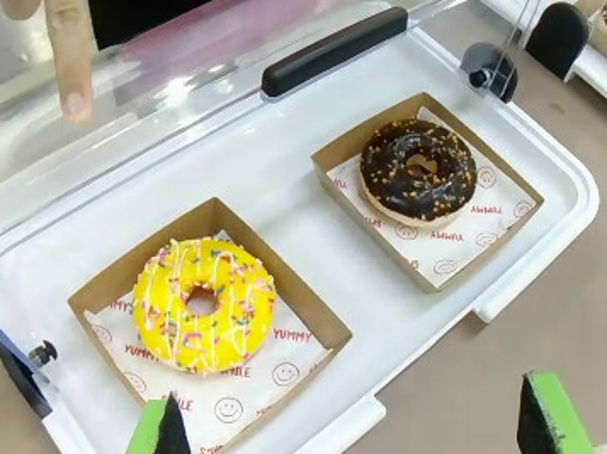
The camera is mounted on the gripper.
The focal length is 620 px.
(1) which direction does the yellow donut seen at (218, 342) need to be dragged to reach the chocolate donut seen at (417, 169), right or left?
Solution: Right
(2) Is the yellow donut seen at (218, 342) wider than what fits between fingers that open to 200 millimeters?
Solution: Nope
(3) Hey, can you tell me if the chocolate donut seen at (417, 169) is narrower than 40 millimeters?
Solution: Nope
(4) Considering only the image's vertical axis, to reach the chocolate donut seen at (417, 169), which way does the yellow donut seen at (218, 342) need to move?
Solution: Up
